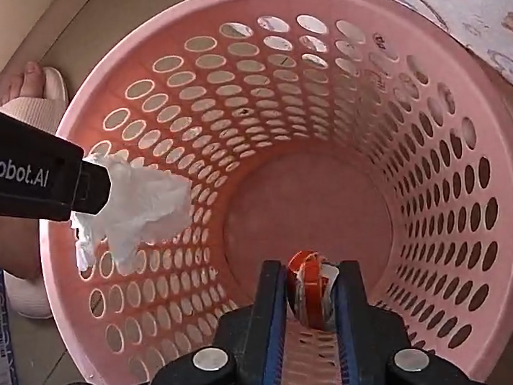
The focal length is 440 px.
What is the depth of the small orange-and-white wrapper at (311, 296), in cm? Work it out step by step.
Actual span ≈ 2.0 cm
Edges: (309, 328), (314, 252)
Span in the image = √((314 − 309)² + (328 − 252)²) = 76 px
Depth = focal length × actual span ÷ span in the image = 440 × 2.0 ÷ 76 = 11.6 cm
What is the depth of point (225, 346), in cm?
8.1
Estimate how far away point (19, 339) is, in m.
0.41
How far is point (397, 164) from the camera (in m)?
0.34
